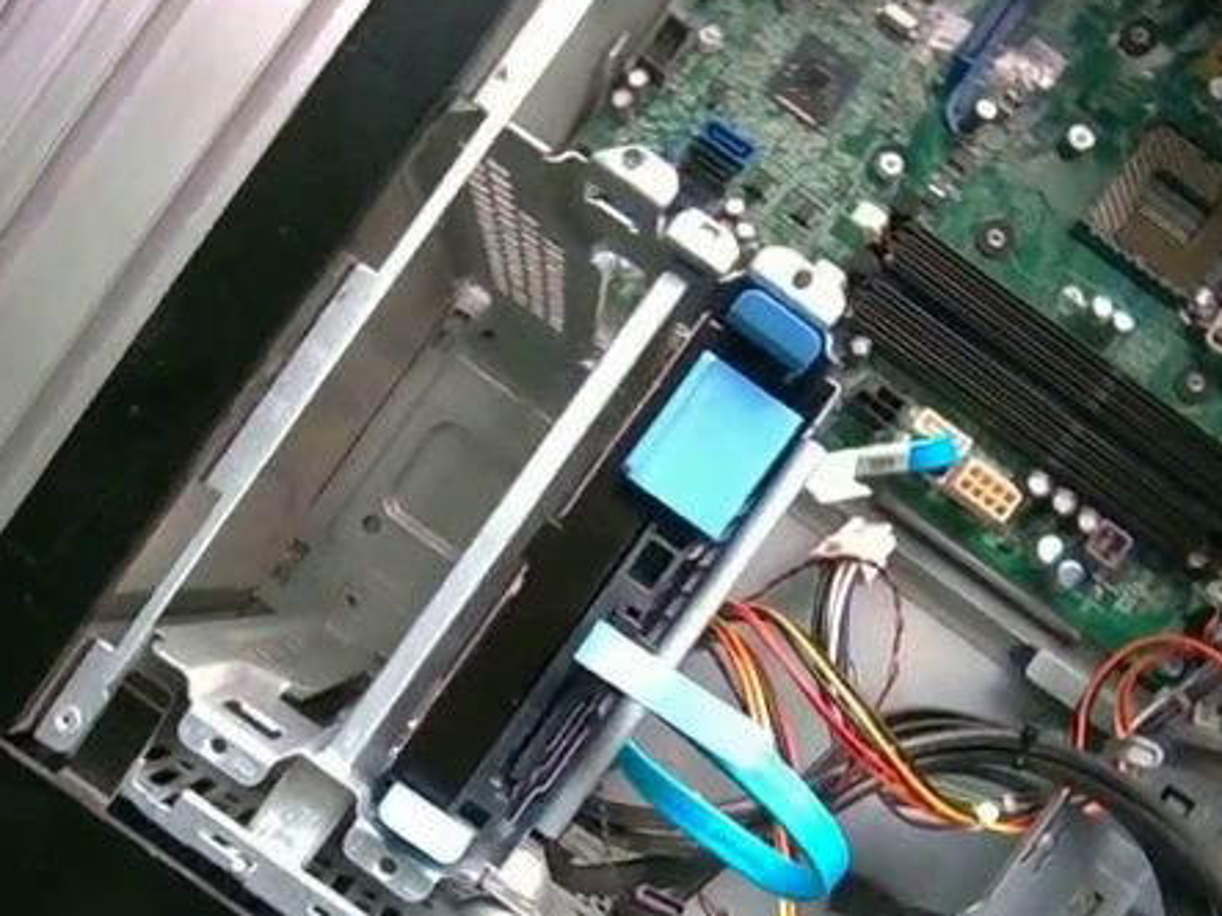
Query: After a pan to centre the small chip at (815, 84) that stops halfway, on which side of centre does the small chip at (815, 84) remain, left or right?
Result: Right.
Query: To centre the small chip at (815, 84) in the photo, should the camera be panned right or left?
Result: Right.
